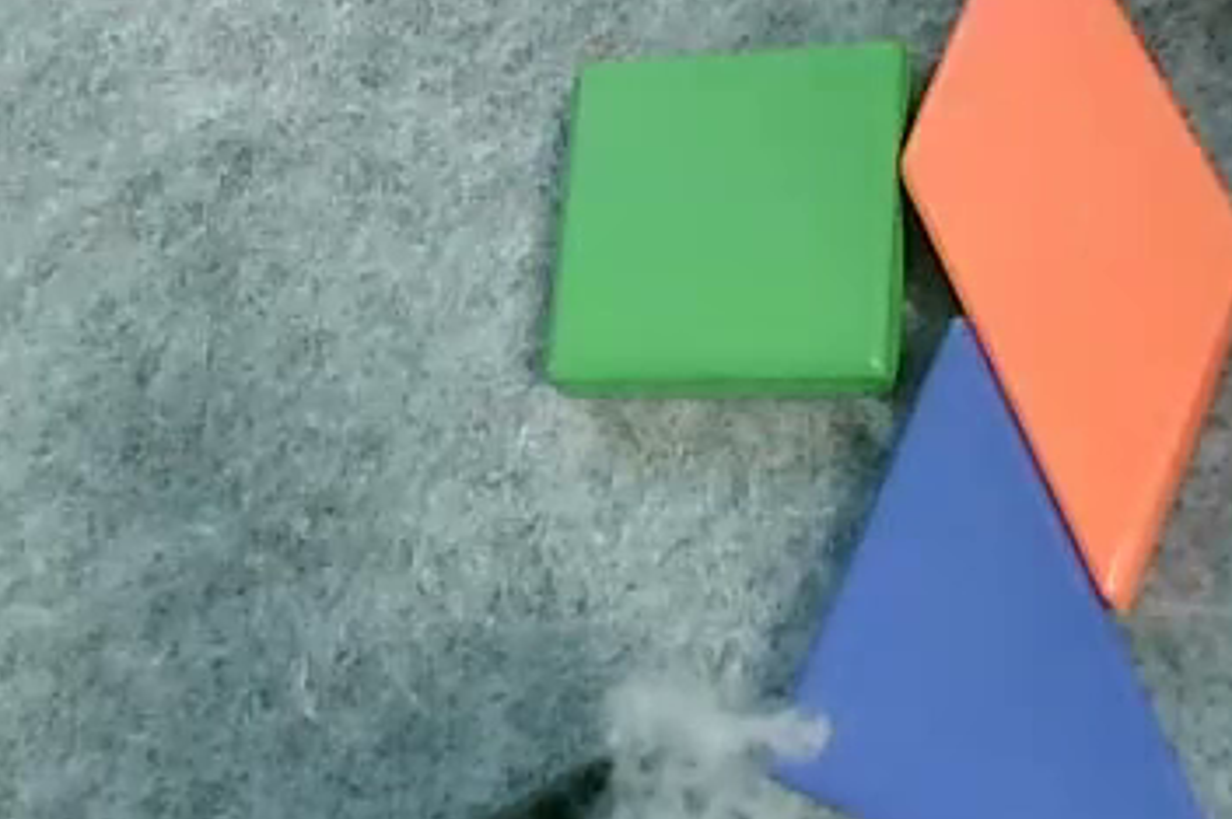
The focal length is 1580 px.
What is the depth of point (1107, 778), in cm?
13.5
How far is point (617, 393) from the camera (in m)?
0.164
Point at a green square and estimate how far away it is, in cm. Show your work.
Location: (729, 222)
Opposite edges: (550, 213), (903, 223)
Span in the image = sqrt((903 - 550)^2 + (223 - 213)^2) = 353 px
Actual span ≈ 3.8 cm
Depth = focal length * actual span / span in the image = 1580 * 3.8 / 353 = 17.0 cm
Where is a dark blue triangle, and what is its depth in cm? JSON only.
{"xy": [995, 715], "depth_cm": 13.9}
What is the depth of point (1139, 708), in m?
0.136
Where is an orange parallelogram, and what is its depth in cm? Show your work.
Location: (1083, 264)
Opposite edges: (955, 296), (1213, 171)
Span in the image = sqrt((1213 - 955)^2 + (296 - 171)^2) = 287 px
Actual span ≈ 2.5 cm
Depth = focal length * actual span / span in the image = 1580 * 2.5 / 287 = 13.8 cm
